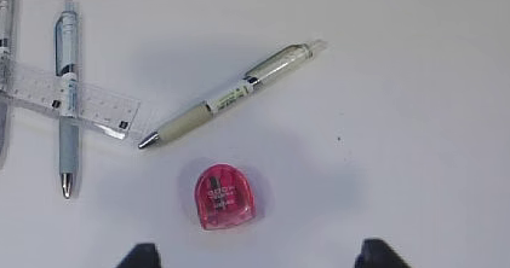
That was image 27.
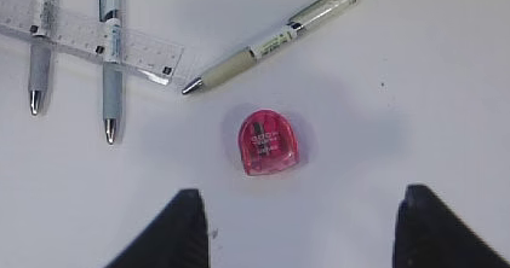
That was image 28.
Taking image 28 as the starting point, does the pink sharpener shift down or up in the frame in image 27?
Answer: down
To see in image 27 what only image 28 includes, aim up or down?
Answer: down
